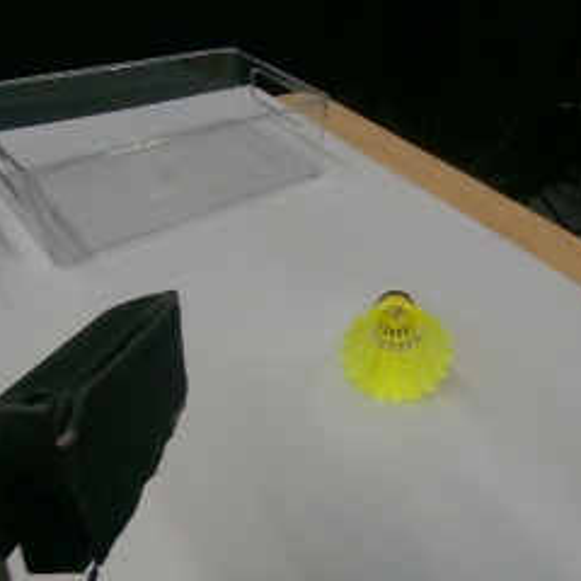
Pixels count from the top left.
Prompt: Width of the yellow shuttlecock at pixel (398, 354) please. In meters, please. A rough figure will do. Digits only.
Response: 0.06

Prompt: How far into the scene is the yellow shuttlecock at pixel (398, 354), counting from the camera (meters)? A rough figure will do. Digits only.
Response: 0.32

